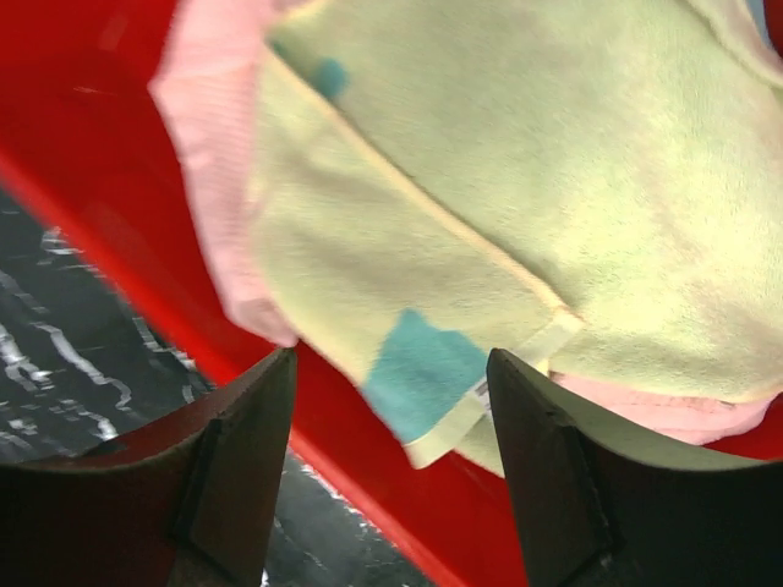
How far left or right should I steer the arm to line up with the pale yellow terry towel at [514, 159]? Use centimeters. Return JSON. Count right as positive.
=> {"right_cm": 5}
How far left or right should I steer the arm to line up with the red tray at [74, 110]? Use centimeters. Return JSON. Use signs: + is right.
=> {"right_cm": -16}
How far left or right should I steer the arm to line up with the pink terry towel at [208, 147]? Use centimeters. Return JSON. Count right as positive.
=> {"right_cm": -10}
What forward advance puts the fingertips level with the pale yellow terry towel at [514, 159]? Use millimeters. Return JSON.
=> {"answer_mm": 92}
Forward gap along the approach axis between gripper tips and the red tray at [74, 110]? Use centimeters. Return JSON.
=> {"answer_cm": 15}
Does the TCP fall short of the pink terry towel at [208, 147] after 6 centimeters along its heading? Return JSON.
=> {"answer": true}
